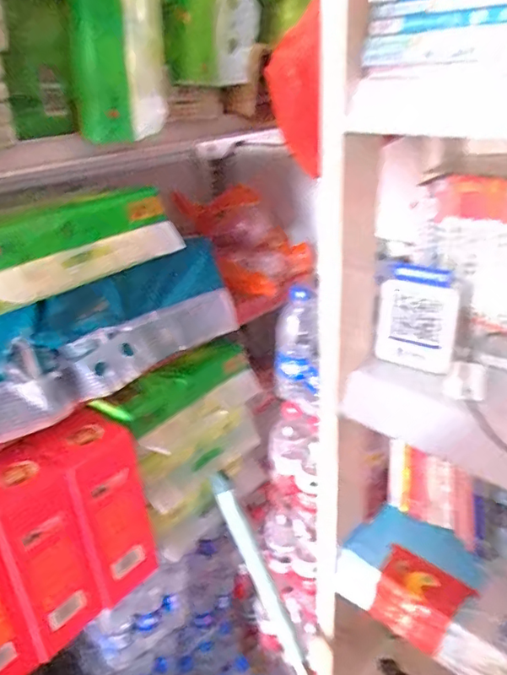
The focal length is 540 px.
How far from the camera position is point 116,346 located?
0.71 m

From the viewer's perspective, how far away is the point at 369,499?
3.116 ft

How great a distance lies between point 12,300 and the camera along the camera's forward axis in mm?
597

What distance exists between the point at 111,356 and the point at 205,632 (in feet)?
2.77

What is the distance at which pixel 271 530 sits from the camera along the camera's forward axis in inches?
42.93

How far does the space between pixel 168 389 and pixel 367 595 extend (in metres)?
0.42

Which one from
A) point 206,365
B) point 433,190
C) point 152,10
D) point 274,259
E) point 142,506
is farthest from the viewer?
point 274,259

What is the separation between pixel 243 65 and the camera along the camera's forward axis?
721mm

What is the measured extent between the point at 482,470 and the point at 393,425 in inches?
4.31

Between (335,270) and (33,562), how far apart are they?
20.55 inches

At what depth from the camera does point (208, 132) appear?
80.1 centimetres

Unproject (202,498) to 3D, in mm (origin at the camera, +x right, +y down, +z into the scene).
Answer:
(-88, 272, 922)

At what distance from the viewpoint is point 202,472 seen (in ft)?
2.97

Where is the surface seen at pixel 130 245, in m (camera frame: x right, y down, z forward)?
(-0.158, -0.118, 0.677)

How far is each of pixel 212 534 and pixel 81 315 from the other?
2.184 feet

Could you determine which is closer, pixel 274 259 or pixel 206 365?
pixel 206 365

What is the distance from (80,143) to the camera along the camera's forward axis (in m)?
0.65

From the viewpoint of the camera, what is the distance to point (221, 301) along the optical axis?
2.632 ft

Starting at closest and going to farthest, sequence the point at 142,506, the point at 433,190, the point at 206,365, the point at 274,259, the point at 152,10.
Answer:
the point at 152,10 < the point at 433,190 < the point at 142,506 < the point at 206,365 < the point at 274,259

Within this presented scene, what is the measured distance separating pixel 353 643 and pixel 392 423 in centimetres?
61.9

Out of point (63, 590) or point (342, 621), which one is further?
point (342, 621)

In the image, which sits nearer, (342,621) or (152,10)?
(152,10)

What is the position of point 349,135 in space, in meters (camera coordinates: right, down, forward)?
(0.100, -0.210, 0.551)
